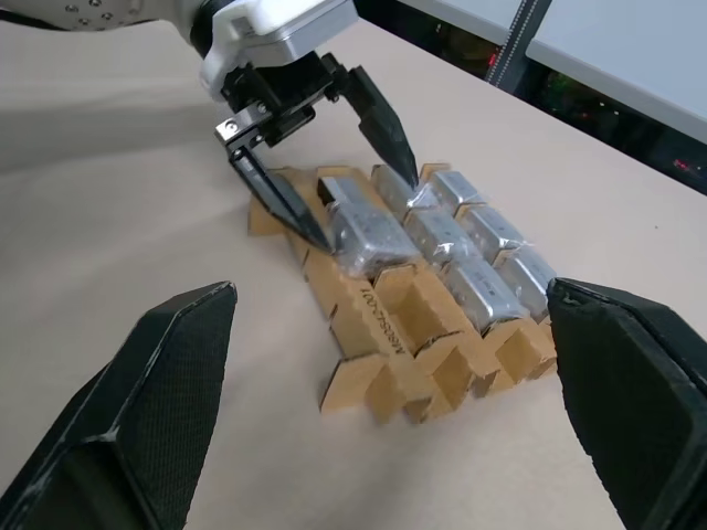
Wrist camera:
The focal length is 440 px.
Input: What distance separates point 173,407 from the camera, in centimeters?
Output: Roughly 6.9 cm
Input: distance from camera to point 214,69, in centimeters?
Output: Roughly 23.3 cm
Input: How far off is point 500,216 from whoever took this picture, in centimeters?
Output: Roughly 31.0 cm
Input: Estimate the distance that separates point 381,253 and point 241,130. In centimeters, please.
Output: Roughly 10.0 cm
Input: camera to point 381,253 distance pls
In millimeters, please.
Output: Roughly 241 mm
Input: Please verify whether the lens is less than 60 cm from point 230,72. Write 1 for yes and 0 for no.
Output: 1
